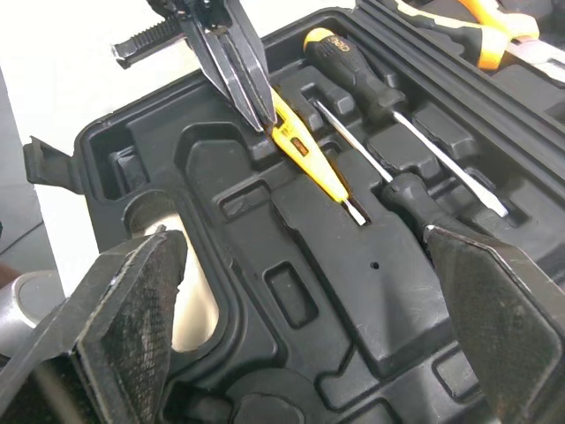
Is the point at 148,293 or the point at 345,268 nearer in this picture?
the point at 148,293

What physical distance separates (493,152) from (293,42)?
0.441 feet

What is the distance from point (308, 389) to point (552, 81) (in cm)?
17.5

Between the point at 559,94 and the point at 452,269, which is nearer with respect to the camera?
the point at 452,269

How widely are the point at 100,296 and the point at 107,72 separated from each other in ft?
0.81

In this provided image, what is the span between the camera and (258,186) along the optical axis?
18.3 cm

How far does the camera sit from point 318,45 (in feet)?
0.68

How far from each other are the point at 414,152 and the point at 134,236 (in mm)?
139

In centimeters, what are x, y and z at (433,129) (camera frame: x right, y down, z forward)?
(7.3, -4.0, 16.5)

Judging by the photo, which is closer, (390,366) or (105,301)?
(105,301)

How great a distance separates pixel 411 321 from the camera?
0.12 meters

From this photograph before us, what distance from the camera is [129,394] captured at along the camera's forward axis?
0.201 feet

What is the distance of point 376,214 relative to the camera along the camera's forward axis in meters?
0.15

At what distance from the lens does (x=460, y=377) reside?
0.12 meters

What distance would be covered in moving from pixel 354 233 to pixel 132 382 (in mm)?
103

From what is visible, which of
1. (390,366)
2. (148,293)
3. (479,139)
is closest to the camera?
(148,293)

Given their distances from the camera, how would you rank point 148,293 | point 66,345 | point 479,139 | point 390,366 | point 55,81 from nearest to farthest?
point 66,345
point 148,293
point 390,366
point 479,139
point 55,81

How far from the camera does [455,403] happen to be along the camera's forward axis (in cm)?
11.6

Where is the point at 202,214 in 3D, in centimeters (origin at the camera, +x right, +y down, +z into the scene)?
(-3.8, 0.0, 16.5)

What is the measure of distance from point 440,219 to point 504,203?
2.9 cm

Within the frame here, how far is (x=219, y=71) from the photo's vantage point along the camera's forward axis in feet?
0.59

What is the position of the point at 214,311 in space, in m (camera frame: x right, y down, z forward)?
(-0.027, 0.040, 0.140)

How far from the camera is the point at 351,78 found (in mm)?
187
